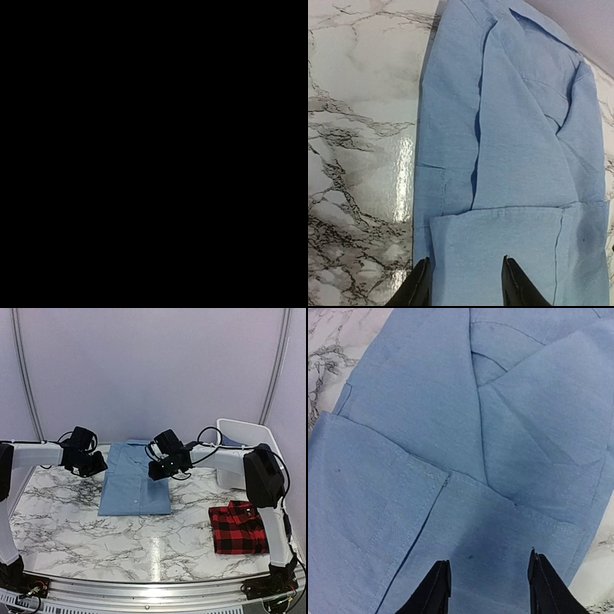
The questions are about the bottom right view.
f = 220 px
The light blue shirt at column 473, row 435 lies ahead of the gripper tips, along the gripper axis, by 8.8 cm.
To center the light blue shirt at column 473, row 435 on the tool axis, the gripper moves 0.6 cm to the left and 3.4 cm up.
